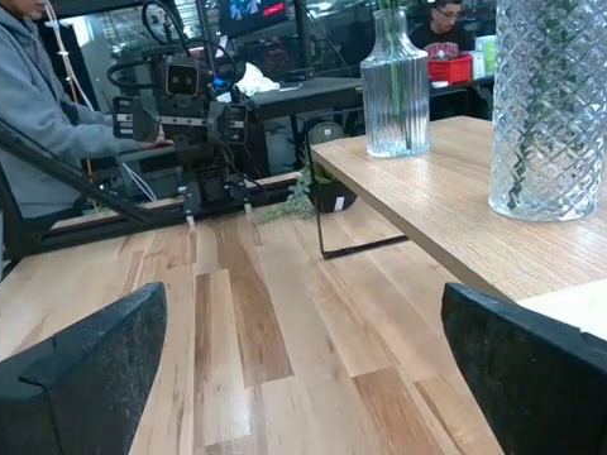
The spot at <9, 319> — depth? From where the picture was taken, the spot at <9, 319> is about 50.1 cm away.
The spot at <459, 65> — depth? From where the picture was taken, the spot at <459, 65> is about 236.1 cm away.
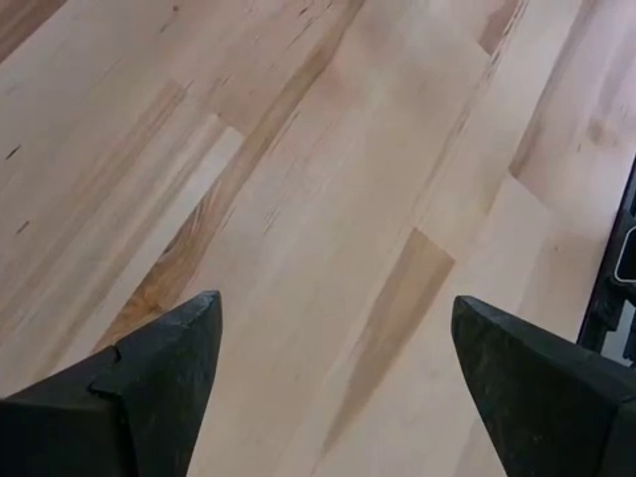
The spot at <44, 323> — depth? From where the picture was taken, the spot at <44, 323> is about 14.9 cm away.
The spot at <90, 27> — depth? From where the picture was taken, the spot at <90, 27> is about 16.9 cm away.
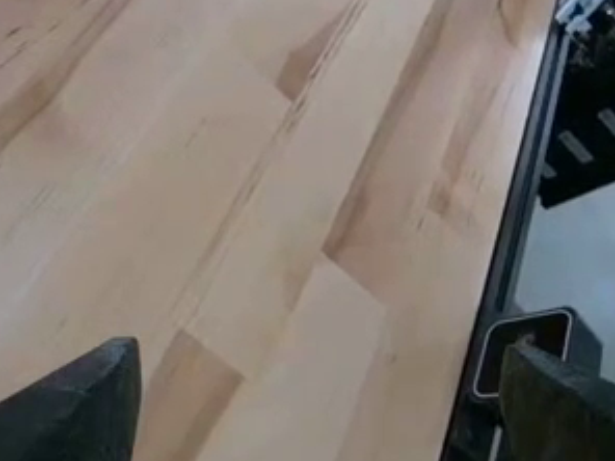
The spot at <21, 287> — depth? From where the picture was taken, the spot at <21, 287> is about 20.9 cm away.
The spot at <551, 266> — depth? From where the picture was taken, the spot at <551, 266> is about 204.1 cm away.
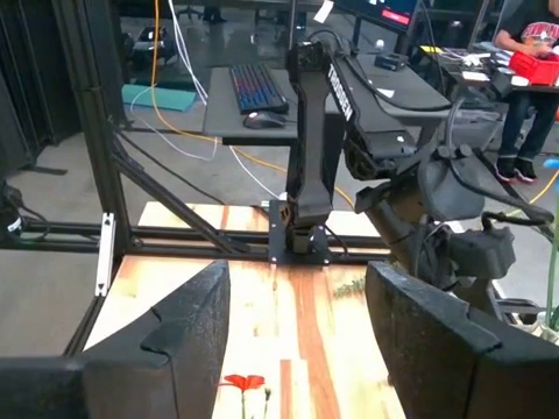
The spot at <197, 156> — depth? From where the picture was taken, the spot at <197, 156> is about 277.8 cm away.
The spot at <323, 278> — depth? From where the picture was taken, the spot at <323, 278> is about 75.7 cm away.
